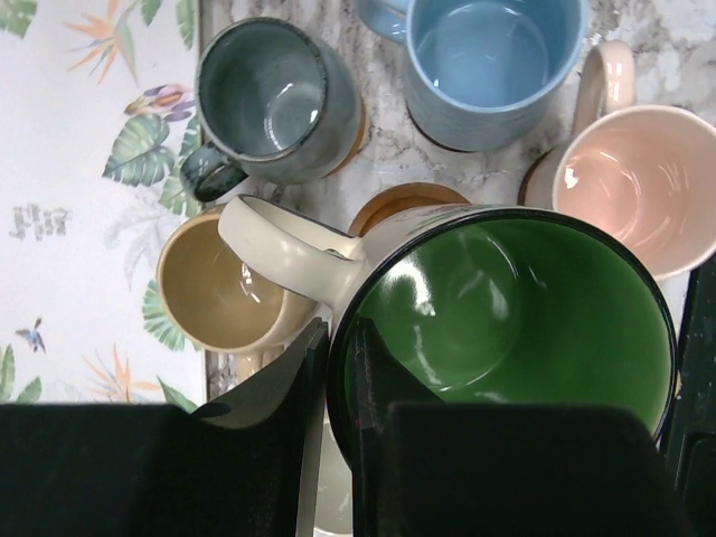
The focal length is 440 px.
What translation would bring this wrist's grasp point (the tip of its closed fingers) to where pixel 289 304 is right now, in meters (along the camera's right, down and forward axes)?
(-0.036, -0.001, 0.110)

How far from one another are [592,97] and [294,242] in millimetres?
224

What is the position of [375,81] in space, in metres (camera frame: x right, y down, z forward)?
(0.010, -0.144, 0.325)

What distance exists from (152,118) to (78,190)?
91 millimetres

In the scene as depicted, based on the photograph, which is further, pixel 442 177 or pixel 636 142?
pixel 442 177

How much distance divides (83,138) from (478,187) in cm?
32.4

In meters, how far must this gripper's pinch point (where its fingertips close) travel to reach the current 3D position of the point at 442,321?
0.073

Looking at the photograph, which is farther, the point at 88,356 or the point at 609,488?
the point at 88,356

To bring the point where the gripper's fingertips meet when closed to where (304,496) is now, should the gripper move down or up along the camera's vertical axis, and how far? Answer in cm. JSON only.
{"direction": "down", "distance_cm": 2.7}

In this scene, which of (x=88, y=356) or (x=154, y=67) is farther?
(x=88, y=356)

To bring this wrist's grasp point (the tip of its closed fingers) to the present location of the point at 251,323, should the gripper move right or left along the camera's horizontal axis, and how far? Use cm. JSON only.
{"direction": "left", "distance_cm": 7.0}

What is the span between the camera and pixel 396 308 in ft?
0.652

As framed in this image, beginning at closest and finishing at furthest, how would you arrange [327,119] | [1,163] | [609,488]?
[609,488], [327,119], [1,163]

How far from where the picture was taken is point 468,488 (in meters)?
0.030

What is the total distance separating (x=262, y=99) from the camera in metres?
0.316

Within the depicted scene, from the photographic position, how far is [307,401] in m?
0.092

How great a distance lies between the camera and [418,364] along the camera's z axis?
0.206 meters

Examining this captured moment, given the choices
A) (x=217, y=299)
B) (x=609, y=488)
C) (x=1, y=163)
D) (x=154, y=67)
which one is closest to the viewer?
(x=609, y=488)

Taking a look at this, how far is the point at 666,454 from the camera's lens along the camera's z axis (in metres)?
0.318

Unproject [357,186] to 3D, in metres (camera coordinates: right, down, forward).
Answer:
(-0.004, -0.067, 0.336)

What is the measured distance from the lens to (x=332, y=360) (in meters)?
0.127

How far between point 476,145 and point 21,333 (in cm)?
42.3

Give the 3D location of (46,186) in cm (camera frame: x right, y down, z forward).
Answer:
(-27.1, -7.6, 37.2)

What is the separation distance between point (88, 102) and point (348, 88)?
9.38 inches

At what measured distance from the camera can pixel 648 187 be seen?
27.7 cm

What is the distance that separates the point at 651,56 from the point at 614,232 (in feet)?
0.396

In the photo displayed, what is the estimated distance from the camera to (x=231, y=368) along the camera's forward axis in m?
0.371
